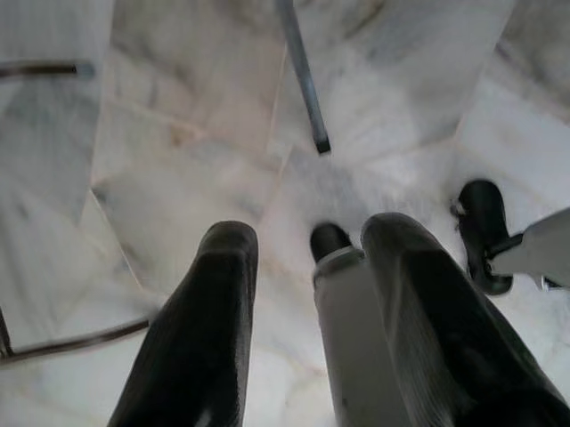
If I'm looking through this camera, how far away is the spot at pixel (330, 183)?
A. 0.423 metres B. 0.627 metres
B
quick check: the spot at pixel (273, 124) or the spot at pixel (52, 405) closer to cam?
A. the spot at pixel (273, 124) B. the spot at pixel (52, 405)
A
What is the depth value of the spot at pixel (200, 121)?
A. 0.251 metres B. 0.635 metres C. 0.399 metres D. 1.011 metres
B
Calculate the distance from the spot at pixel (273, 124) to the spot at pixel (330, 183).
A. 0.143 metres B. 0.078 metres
A
